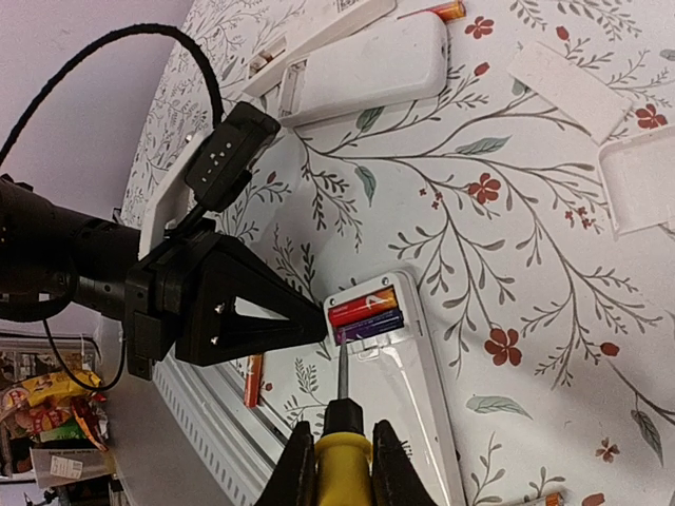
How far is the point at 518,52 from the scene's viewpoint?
0.150m

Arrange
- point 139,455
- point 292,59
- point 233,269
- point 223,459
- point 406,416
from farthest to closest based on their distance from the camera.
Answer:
point 139,455 → point 223,459 → point 292,59 → point 233,269 → point 406,416

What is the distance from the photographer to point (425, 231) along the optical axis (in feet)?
0.586

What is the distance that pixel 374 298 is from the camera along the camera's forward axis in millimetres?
177

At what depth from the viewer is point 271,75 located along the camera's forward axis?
262mm

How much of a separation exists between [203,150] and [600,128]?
0.181 meters

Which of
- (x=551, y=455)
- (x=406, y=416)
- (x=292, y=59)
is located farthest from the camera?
(x=292, y=59)

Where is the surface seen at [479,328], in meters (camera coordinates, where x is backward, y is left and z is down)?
(-0.155, -0.064, 0.035)

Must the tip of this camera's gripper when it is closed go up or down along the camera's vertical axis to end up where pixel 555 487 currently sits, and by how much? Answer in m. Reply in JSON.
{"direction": "down", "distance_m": 0.053}

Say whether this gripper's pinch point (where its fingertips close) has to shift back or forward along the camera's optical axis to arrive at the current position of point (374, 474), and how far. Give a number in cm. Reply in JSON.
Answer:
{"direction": "back", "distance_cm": 2.8}

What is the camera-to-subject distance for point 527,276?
142 mm

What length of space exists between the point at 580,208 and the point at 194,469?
40.2 centimetres

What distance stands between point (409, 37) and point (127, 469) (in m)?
0.736

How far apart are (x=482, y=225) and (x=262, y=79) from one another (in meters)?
0.211

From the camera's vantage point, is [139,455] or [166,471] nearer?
[166,471]

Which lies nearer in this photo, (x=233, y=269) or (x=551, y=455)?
(x=551, y=455)

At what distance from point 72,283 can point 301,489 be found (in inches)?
7.07

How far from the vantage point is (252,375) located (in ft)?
0.806

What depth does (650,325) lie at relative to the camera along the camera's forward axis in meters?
0.104

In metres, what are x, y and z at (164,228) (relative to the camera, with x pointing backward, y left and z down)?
(-0.178, 0.094, -0.012)

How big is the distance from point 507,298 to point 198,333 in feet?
0.511

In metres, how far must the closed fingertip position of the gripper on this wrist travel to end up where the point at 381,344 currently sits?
0.084

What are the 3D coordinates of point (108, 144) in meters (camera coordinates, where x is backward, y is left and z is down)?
(-0.544, 0.421, -0.194)

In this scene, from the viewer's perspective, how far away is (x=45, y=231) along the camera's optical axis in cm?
14.0

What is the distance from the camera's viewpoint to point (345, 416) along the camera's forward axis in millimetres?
89

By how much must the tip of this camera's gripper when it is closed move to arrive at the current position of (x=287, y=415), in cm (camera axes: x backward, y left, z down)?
(-13.6, 3.7, 6.1)
